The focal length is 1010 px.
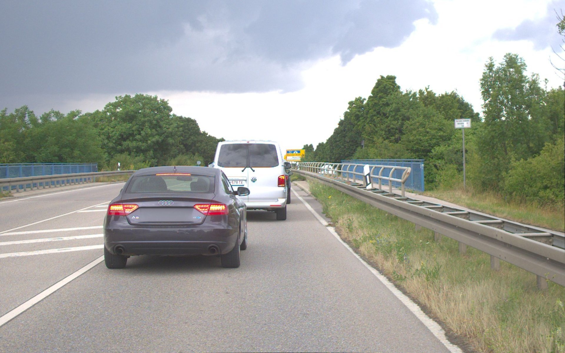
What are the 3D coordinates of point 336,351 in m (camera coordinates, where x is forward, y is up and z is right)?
(7.99, -1.40, 0.44)

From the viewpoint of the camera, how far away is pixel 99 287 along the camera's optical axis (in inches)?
470

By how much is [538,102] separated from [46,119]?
135ft

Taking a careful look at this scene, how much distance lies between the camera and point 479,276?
10946 millimetres

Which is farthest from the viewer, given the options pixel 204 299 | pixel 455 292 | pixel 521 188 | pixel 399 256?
pixel 521 188

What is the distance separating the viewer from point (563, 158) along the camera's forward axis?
2814 centimetres

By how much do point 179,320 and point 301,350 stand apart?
1853 mm

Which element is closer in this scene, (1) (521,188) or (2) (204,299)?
(2) (204,299)

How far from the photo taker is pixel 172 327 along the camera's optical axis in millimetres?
8975

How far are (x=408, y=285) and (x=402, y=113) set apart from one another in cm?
6103

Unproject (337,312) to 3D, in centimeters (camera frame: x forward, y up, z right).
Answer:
(987, -136, 56)

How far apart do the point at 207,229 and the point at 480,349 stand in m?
5.49

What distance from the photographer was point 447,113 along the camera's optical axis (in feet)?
238

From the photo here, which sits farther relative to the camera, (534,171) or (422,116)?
(422,116)

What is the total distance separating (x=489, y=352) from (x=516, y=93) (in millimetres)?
25797

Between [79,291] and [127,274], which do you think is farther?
[127,274]

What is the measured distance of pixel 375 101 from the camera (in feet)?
247

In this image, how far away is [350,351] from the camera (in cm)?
795

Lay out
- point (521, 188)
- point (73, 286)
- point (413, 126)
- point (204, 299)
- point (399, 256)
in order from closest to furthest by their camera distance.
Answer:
1. point (204, 299)
2. point (73, 286)
3. point (399, 256)
4. point (521, 188)
5. point (413, 126)

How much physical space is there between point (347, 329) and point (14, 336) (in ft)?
9.44

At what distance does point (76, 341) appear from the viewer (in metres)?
8.45

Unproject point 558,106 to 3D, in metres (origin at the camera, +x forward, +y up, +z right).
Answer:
(35.16, 2.30, 9.69)

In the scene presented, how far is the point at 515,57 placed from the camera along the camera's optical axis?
110ft
